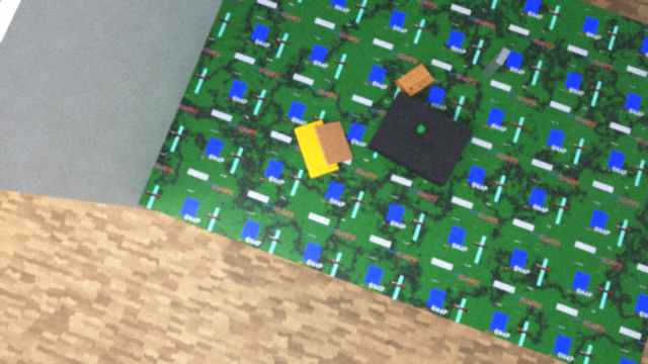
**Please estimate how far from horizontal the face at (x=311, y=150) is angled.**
about 0 degrees

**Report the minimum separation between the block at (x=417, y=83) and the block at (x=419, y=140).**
about 0.01 m

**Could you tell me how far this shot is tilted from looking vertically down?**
about 7 degrees

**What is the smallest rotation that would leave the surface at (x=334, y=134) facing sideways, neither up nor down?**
about 60 degrees

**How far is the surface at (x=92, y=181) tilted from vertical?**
about 0 degrees

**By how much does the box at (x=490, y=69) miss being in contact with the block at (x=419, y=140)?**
about 0.16 m

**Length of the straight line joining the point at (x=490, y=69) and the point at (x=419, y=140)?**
about 0.25 m

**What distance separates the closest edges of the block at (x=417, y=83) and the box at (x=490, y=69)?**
about 0.13 m

